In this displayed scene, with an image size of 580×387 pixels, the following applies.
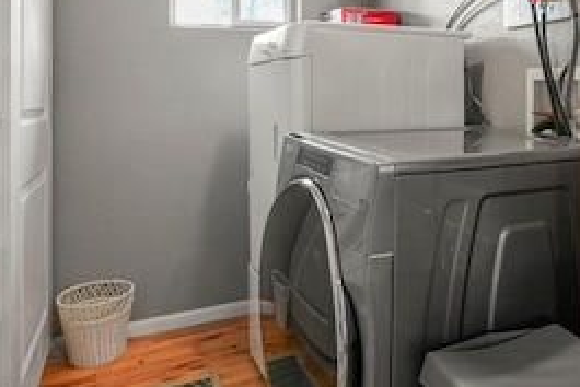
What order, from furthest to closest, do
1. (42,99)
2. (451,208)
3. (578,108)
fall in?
(42,99) → (578,108) → (451,208)

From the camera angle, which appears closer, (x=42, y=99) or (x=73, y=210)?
(x=42, y=99)

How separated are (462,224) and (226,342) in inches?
78.5

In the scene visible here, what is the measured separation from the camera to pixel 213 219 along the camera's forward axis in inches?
120

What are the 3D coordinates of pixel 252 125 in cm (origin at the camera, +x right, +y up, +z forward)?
(-13, 30, 235)

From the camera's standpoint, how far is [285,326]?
154 cm

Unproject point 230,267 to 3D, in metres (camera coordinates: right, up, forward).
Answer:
(-0.25, -0.35, 3.09)

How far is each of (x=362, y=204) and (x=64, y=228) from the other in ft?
6.96

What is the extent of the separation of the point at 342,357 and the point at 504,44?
1253 millimetres

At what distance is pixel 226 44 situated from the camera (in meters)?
2.89

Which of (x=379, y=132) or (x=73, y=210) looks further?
(x=73, y=210)

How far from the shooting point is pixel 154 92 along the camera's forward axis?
2874mm

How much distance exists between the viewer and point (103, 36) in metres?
2.77

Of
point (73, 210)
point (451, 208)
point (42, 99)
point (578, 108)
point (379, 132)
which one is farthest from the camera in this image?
point (73, 210)

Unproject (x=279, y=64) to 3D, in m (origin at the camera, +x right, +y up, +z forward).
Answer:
(-0.03, 0.46, 1.90)

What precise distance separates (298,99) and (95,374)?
159cm

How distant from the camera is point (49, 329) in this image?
2830mm

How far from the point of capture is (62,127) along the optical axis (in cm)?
281

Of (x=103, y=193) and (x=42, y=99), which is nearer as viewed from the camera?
(x=42, y=99)

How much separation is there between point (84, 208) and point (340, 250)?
2.01m

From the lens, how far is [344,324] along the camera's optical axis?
1112 millimetres

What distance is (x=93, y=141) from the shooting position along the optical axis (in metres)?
2.85

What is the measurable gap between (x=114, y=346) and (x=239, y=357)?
0.52 metres
